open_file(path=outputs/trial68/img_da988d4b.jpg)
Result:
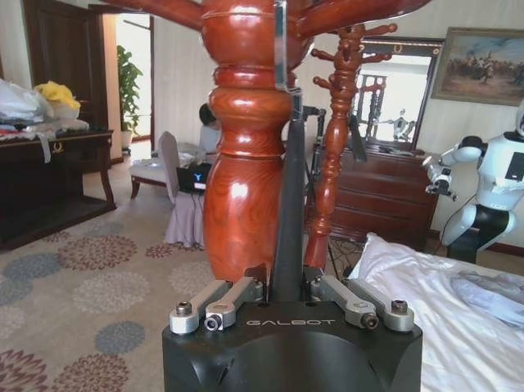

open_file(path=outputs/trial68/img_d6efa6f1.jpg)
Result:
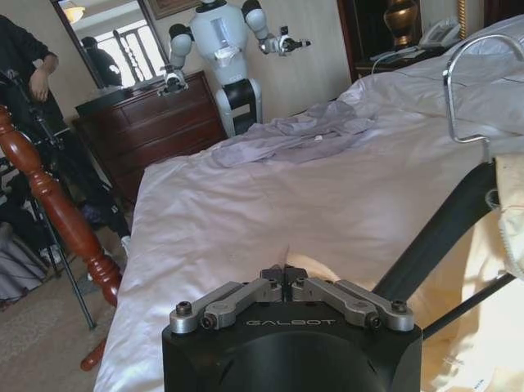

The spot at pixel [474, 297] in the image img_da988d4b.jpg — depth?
Approx. 1.21 m.
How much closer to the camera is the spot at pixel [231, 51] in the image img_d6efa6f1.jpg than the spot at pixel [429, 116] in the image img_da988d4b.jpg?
1.39 m.
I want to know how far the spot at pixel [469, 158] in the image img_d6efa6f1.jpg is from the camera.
Approx. 0.75 m.
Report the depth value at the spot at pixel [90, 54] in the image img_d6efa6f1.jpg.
Approx. 2.84 m.
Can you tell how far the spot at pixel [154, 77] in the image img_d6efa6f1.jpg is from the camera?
Approx. 3.06 m.
